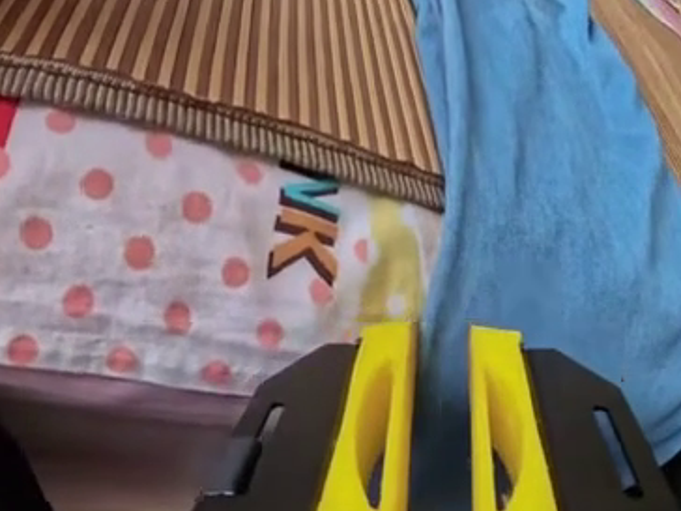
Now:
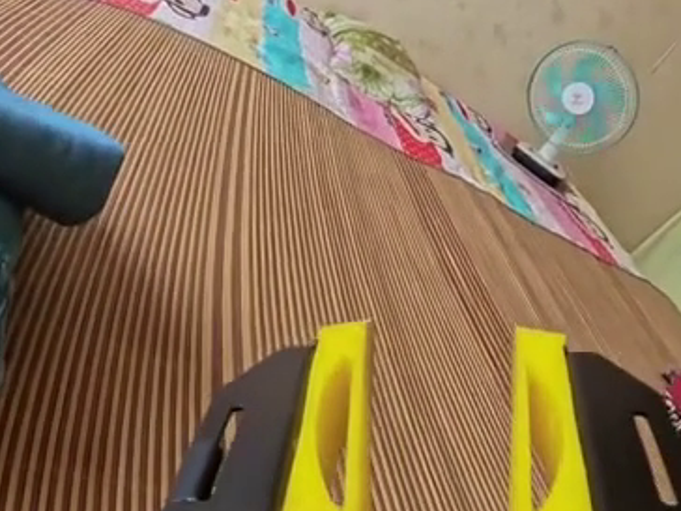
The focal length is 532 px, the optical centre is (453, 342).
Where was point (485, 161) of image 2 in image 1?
out of view
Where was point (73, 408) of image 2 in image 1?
[266, 4]
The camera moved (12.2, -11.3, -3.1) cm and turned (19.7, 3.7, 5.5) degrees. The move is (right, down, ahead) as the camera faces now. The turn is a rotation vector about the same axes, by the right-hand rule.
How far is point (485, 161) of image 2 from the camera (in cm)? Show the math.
Same point in image 1: out of view, so can't triangulate
Depth by eye ≈ 154.7 cm
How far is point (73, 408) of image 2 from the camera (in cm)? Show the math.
Same point in image 1: (266, 4)
Lens distortion: too large to triangulate
Depth by eye ≈ 28.4 cm
